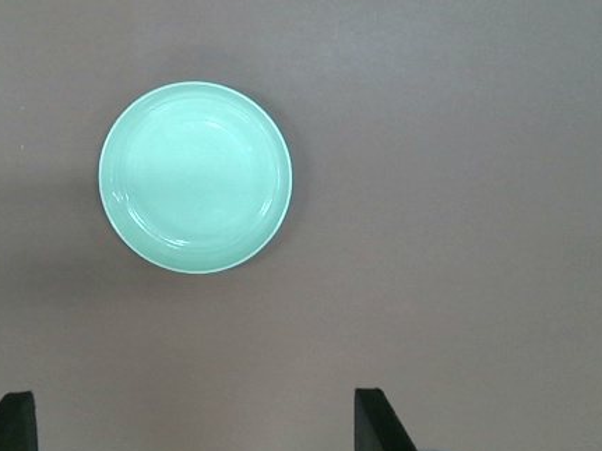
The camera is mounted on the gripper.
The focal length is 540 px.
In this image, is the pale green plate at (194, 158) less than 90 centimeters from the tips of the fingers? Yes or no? yes
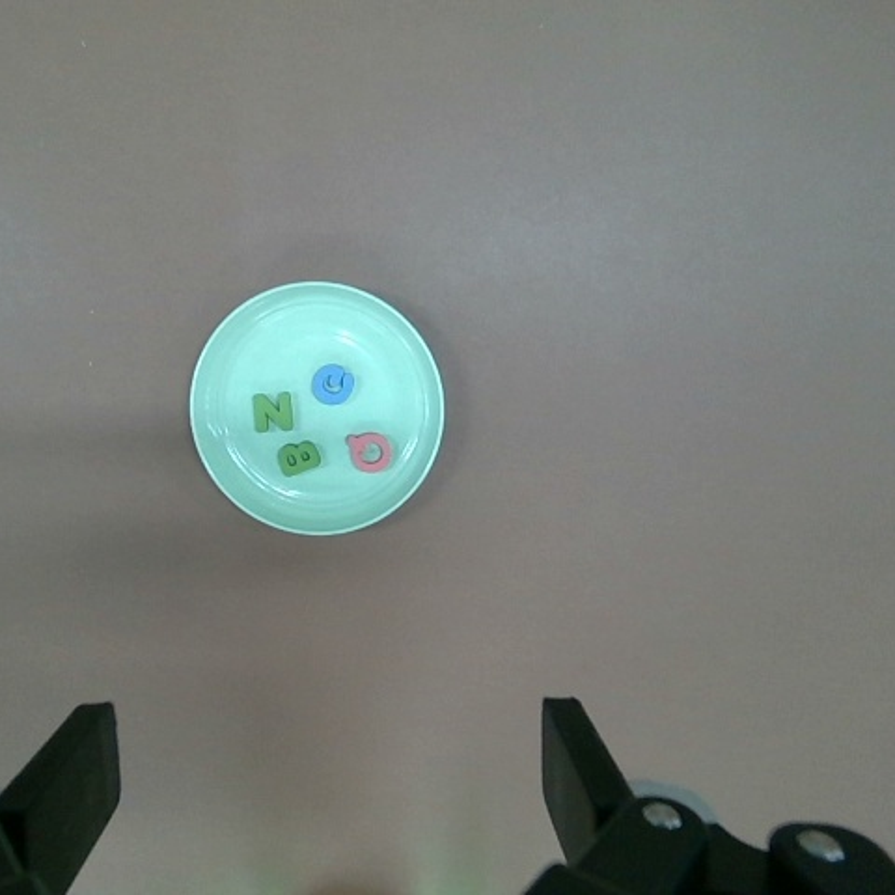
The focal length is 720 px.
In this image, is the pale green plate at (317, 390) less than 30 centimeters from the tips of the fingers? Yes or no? no
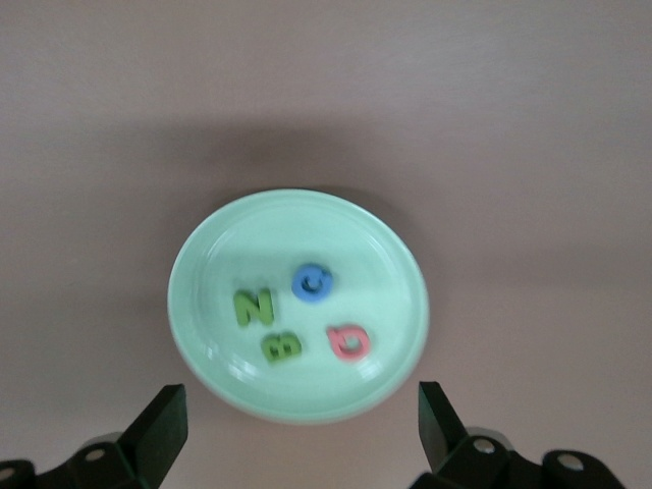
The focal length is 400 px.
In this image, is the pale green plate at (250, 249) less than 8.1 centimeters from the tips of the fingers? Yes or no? no
